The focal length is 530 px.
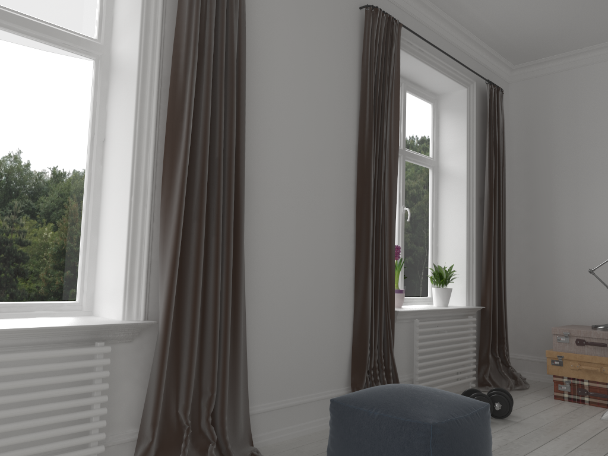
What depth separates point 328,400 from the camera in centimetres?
315

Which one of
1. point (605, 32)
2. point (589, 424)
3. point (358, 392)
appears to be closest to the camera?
point (358, 392)

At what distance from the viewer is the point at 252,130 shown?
281cm

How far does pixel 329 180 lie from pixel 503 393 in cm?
181

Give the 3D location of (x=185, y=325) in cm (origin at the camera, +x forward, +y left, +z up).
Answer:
(232, 52, -43)

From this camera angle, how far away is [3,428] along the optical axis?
70.7 inches

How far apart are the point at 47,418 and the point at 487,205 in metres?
3.84

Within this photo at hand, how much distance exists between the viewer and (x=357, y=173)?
3.42m

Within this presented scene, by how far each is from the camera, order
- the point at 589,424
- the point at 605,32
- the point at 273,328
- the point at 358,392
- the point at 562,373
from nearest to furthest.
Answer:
the point at 358,392 < the point at 273,328 < the point at 589,424 < the point at 562,373 < the point at 605,32

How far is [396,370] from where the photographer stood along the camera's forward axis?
343 centimetres

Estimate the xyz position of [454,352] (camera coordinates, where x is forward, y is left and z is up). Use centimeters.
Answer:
(406, -116, -96)

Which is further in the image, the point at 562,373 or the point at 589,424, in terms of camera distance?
the point at 562,373

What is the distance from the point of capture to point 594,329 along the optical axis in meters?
4.08

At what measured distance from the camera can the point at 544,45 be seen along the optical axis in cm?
473

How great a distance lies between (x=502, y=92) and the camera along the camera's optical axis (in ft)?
16.2

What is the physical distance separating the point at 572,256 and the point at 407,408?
3.38m

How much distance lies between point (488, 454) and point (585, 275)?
10.2 feet

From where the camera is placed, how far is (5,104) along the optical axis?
7.44 ft

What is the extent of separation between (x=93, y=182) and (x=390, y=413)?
170 cm

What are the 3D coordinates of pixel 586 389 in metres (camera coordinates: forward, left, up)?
(3.95, -2.12, -1.21)

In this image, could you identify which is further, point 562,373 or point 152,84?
point 562,373

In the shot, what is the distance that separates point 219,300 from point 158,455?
69cm

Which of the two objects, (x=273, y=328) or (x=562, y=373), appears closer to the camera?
(x=273, y=328)
